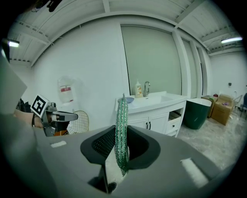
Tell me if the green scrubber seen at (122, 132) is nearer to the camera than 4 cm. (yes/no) no
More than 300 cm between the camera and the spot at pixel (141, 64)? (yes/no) no
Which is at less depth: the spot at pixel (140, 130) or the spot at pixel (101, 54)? the spot at pixel (140, 130)
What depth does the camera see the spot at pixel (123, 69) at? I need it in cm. ~92.7 cm
